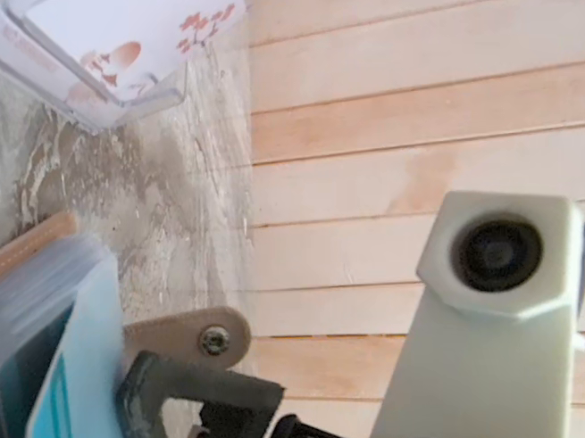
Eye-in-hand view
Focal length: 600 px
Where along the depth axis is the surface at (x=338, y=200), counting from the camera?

73.8 centimetres

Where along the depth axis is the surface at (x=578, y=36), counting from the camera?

74.3 centimetres

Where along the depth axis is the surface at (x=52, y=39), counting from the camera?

14.2 centimetres

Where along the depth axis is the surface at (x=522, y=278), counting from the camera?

20.3 centimetres

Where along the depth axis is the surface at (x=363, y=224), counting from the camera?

73.5 centimetres

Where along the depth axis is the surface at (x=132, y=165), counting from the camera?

24.3 centimetres

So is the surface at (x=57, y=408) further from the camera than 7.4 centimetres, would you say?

yes

